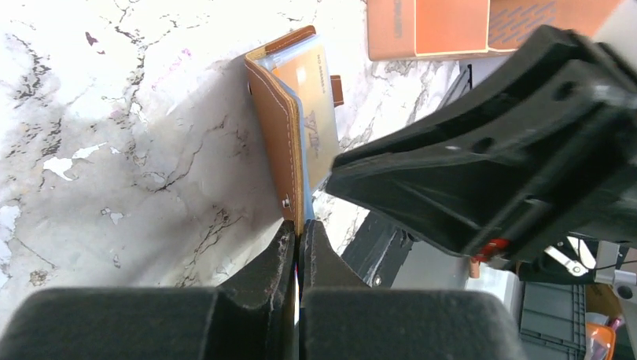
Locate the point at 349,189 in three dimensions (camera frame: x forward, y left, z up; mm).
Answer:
(181, -16, -5)

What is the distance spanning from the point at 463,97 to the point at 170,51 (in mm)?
137

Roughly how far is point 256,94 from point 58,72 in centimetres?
8.4

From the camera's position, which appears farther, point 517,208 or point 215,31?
point 215,31

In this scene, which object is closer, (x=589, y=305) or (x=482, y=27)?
(x=482, y=27)

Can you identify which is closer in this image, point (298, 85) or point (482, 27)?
point (298, 85)

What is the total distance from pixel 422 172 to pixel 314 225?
63 millimetres

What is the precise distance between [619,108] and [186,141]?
168 mm

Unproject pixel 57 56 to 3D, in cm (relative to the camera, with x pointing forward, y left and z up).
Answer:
(11.4, 8.8, 4.1)

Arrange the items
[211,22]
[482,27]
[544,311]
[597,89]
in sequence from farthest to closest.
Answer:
[544,311] → [482,27] → [211,22] → [597,89]

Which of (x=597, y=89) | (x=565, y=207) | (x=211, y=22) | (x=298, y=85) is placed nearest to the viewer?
(x=597, y=89)

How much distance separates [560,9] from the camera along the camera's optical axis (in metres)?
0.46

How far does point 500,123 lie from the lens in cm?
13.9

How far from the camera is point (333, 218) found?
283 mm

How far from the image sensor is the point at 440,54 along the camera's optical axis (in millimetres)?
297

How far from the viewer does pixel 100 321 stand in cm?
3.2

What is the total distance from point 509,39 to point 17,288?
1.976 feet

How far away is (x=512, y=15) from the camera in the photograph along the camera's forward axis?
494 mm

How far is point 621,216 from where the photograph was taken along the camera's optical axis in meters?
0.14

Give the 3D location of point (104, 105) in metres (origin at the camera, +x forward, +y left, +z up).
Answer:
(0.127, 0.080, 0.028)

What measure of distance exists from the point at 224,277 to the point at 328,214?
0.11 metres

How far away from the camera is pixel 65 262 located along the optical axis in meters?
0.12

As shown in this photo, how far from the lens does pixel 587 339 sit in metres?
2.09
